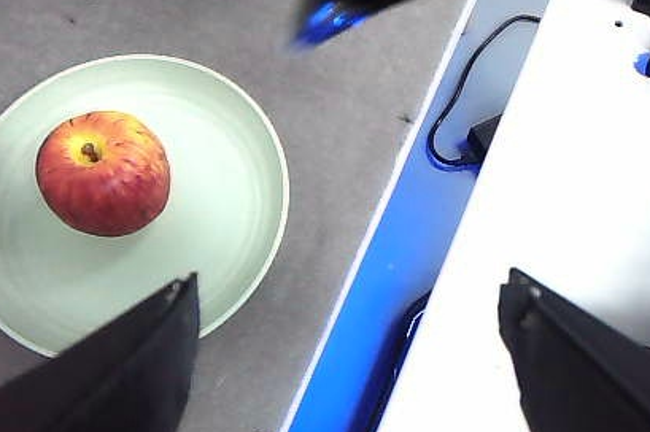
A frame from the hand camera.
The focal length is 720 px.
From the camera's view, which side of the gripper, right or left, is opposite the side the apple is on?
right
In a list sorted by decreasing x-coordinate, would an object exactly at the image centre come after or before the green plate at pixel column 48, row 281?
before
